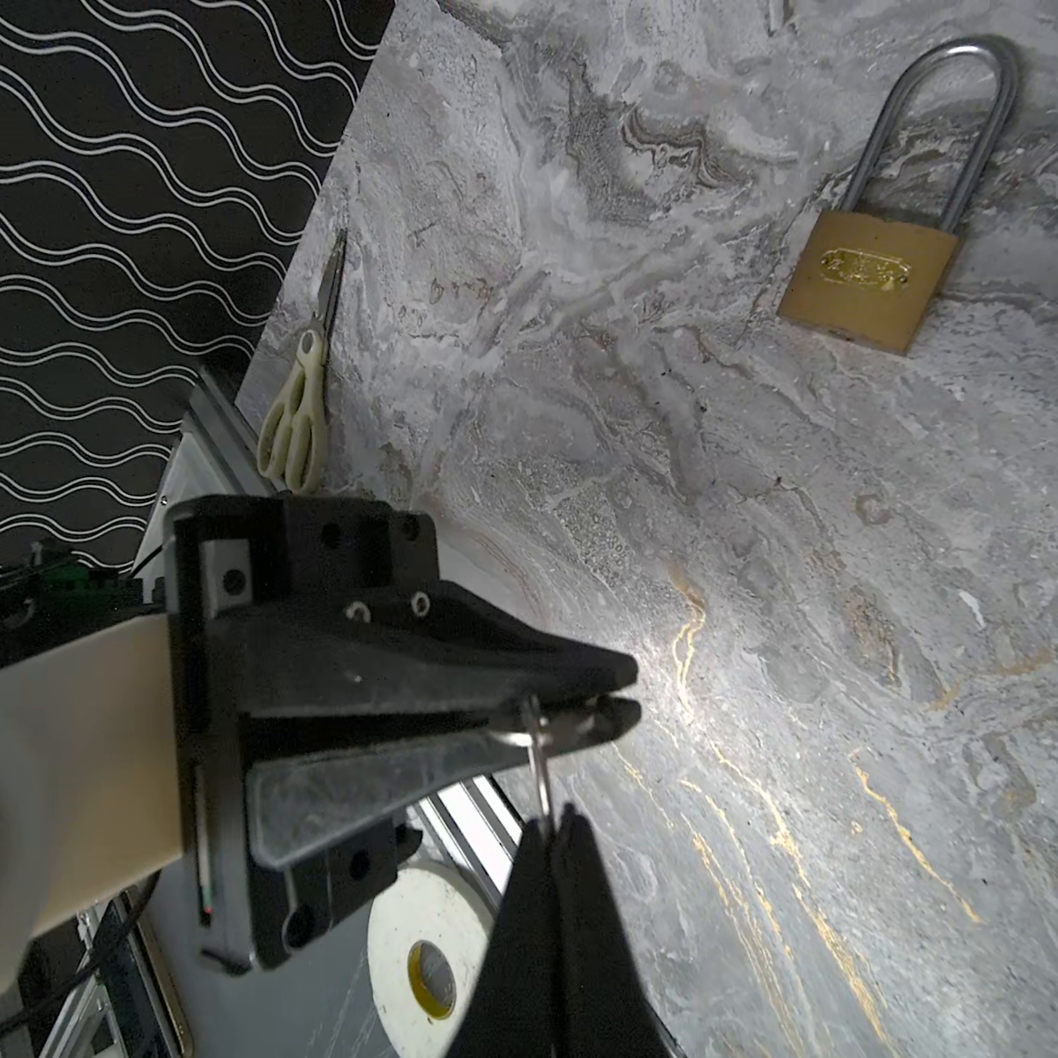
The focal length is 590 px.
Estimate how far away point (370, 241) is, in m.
0.447
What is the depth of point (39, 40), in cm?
37.9
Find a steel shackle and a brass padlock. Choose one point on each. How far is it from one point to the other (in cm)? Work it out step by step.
Steel shackle: pixel (994, 49), depth ≈ 23.2 cm
Brass padlock: pixel (870, 266), depth ≈ 24.5 cm
Offset across the image ≈ 8.5 cm
Depth offset = 24.5 - 23.2 = 1.3 cm
Distance = √(offset across the image² + depth offset²) = √(8.5² + 1.3²) = 8.6 cm
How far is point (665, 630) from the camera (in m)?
0.305
